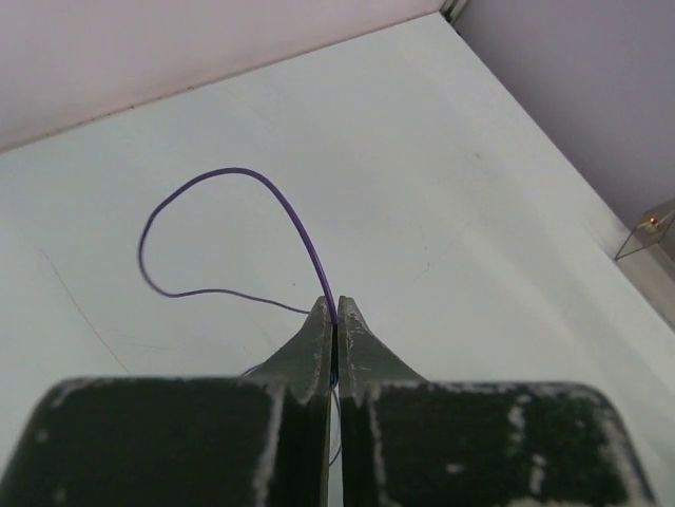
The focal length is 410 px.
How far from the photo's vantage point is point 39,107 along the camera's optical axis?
1.147 ft

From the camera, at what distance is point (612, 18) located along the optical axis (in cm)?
59.9

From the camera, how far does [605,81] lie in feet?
2.103

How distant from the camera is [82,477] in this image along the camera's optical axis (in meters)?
0.029

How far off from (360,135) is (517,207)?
0.243m

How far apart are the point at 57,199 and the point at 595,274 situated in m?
0.645

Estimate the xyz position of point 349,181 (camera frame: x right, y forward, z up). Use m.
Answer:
(0.010, 0.473, 0.079)

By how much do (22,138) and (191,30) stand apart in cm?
18.0

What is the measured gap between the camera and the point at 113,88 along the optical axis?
385mm

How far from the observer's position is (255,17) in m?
0.437

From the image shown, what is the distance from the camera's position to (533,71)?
0.705 m

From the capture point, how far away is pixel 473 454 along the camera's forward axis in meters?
0.030

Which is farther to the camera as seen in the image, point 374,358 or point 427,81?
point 427,81

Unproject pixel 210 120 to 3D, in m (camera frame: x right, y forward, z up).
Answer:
(-0.138, 0.434, 0.136)

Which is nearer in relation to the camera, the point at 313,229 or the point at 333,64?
the point at 313,229

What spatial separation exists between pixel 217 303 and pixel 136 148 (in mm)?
169

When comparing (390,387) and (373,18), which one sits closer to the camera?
(390,387)
